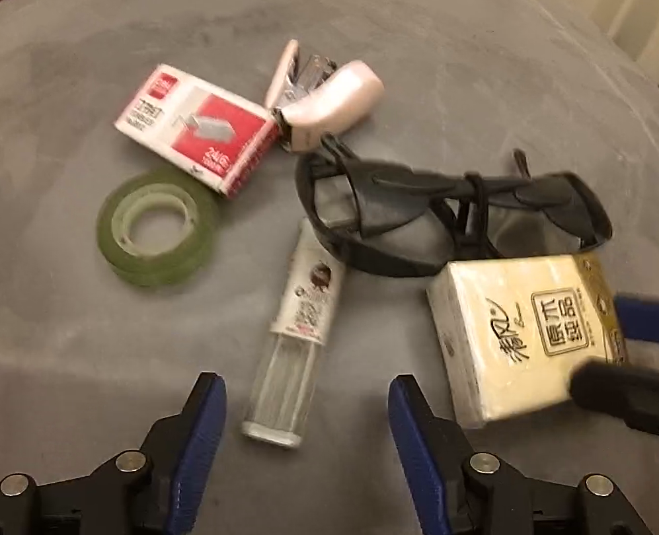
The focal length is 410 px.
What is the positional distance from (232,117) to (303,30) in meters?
0.130

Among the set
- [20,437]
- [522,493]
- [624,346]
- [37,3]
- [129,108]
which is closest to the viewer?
[522,493]

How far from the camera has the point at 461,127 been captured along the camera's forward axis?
20.6 centimetres

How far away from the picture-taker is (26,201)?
150 millimetres

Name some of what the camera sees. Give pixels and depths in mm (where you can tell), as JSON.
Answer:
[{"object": "red staple box", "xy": [200, 131], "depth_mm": 152}, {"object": "yellow tissue pack", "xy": [521, 333], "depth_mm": 121}, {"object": "pink stapler", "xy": [326, 105], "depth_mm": 166}, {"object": "slim clear tube", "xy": [296, 336]}, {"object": "green tape roll", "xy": [160, 230], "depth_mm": 151}, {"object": "grey table", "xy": [441, 39], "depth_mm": 256}]

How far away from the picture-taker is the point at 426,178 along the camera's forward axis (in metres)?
0.146

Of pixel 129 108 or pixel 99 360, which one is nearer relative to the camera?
pixel 99 360

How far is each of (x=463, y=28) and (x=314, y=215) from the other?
0.250 m

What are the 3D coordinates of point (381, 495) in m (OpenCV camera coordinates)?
(0.018, 0.073, 0.116)

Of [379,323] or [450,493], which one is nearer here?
[450,493]

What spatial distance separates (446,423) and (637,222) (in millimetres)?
205

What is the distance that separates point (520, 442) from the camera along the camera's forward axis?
13.0cm

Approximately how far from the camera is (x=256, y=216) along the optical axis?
160mm

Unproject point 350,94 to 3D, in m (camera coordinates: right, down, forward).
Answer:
(0.010, -0.077, 0.171)

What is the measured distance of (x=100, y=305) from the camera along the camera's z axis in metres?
0.133

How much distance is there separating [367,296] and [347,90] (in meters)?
0.092

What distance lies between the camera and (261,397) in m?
0.127

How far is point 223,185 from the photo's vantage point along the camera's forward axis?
147 mm
